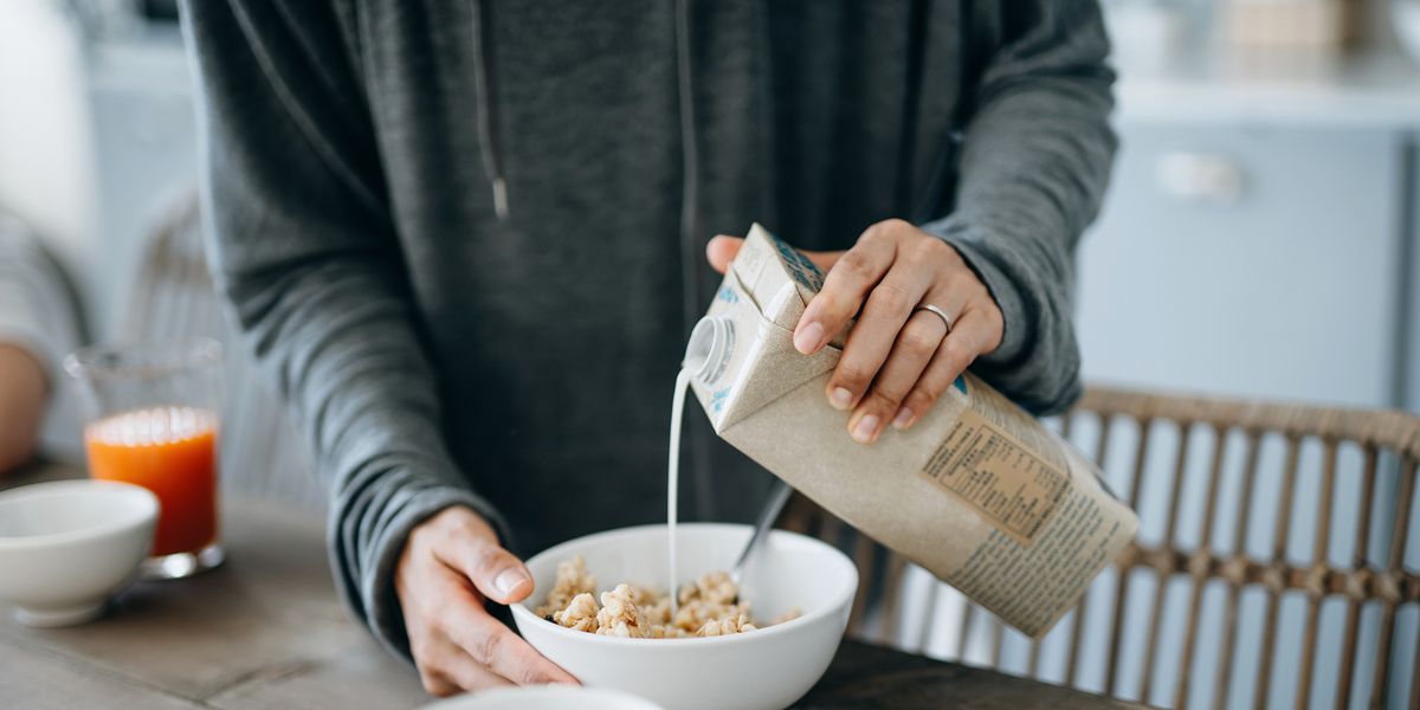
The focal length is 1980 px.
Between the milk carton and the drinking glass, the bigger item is the milk carton.
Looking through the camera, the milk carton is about 32.2 inches away.
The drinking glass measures 2.9 inches across.
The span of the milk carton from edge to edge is 3.0 inches.
